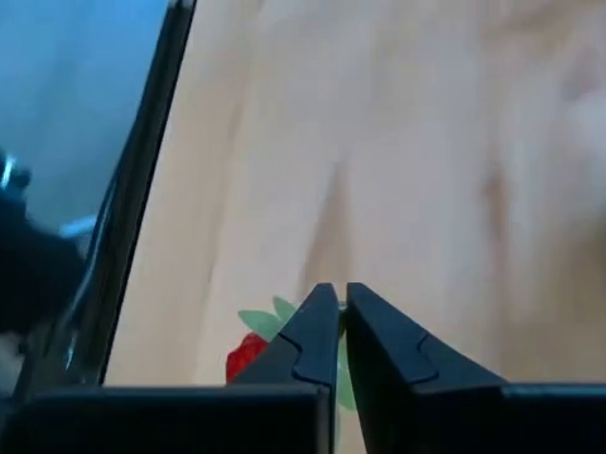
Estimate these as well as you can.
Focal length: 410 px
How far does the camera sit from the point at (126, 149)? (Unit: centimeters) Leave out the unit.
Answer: 26.5
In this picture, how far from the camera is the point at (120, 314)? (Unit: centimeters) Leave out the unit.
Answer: 23.2
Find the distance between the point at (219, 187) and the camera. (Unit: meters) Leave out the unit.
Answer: 0.253
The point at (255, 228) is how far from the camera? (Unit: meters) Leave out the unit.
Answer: 0.243
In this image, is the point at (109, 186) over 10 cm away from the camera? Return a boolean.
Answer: true
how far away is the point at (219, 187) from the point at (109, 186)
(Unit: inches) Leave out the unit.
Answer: 2.8
